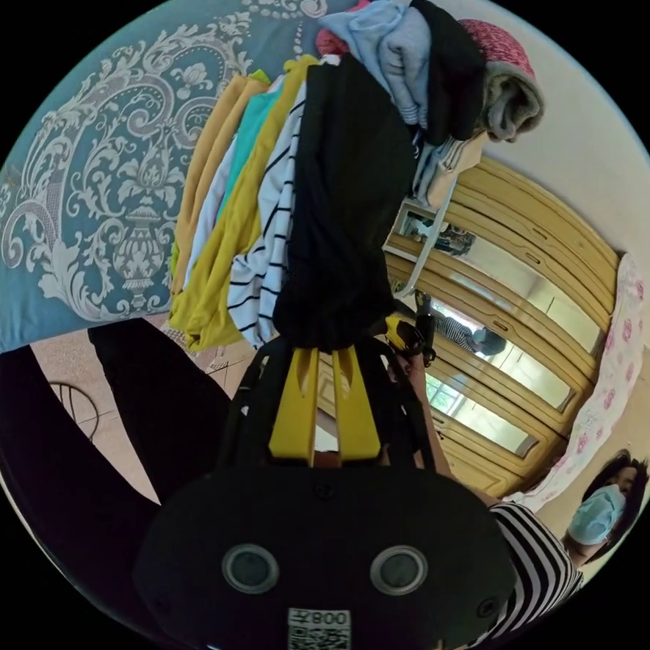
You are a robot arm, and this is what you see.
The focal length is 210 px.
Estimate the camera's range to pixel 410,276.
826 mm
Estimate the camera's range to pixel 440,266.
812 mm
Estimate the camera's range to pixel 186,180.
183 mm
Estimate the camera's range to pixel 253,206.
156 mm
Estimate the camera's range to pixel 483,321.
776 mm
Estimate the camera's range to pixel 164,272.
229 mm
